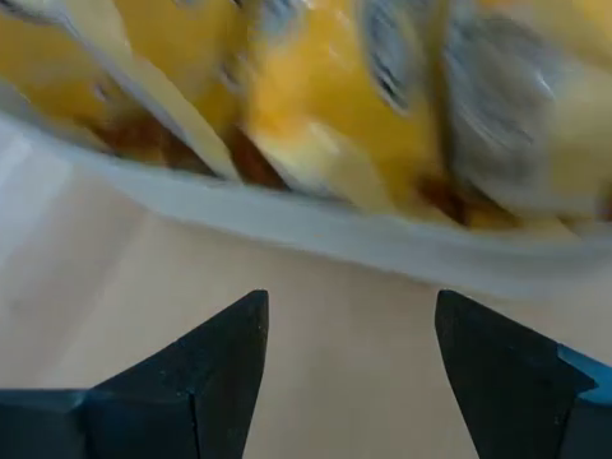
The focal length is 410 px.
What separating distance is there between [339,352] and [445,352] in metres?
0.053

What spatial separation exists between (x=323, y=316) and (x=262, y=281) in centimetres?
2.8

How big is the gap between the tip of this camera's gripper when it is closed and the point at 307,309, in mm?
46

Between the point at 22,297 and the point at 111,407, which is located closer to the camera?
the point at 111,407

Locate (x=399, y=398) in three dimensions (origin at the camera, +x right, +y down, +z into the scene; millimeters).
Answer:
(31, 56, 135)

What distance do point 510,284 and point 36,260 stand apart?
0.194 metres

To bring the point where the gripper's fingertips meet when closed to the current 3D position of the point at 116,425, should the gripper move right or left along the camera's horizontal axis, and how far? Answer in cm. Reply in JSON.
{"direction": "left", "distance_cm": 3.1}

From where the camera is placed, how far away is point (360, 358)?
0.467ft

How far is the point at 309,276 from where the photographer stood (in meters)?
0.158

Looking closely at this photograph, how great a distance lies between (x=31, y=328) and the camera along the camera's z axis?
16.8cm

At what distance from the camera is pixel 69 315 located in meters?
0.168

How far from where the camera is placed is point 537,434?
2.52 inches

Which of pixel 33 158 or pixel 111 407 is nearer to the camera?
pixel 111 407

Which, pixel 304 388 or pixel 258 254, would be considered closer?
pixel 304 388

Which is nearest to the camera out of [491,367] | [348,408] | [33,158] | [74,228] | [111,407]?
[111,407]

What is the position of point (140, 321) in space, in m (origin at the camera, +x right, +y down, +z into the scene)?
(-0.064, 0.036, 0.162)

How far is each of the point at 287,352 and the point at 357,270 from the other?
3.9 centimetres

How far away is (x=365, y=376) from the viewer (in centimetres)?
14.0

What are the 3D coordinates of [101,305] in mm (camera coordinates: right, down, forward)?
(-83, 31, 167)

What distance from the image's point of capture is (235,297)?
0.159 meters

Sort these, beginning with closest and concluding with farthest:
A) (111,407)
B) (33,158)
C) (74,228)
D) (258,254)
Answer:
1. (111,407)
2. (258,254)
3. (74,228)
4. (33,158)

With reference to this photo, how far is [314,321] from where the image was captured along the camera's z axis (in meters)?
0.150

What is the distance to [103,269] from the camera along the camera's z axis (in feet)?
0.570

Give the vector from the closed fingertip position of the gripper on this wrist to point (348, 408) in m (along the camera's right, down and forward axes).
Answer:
(0.002, 0.040, 0.027)

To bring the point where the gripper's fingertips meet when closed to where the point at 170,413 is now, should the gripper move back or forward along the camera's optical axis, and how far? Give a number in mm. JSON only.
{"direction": "back", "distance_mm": 57}

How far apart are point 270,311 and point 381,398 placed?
0.050m

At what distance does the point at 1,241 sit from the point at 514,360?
0.695ft
